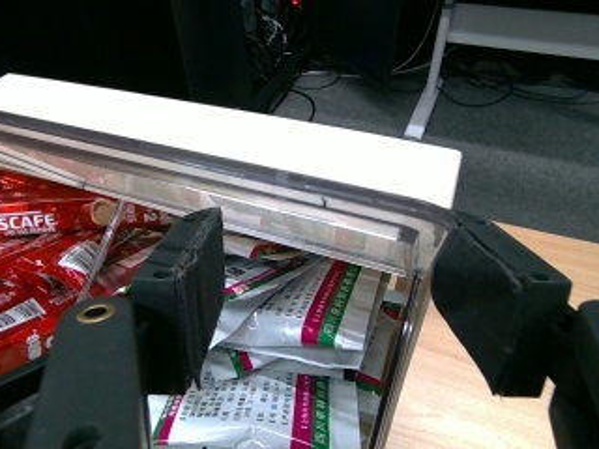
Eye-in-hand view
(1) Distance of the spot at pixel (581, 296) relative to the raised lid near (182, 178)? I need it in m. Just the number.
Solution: 0.42
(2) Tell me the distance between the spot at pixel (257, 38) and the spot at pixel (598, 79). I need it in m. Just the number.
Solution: 1.49
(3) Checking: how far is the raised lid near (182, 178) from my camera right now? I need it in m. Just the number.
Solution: 0.13
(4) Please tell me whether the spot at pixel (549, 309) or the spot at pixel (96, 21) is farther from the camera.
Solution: spot at pixel (96, 21)
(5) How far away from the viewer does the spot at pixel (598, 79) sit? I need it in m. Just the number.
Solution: 1.77
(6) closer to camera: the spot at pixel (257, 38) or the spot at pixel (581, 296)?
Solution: spot at pixel (581, 296)
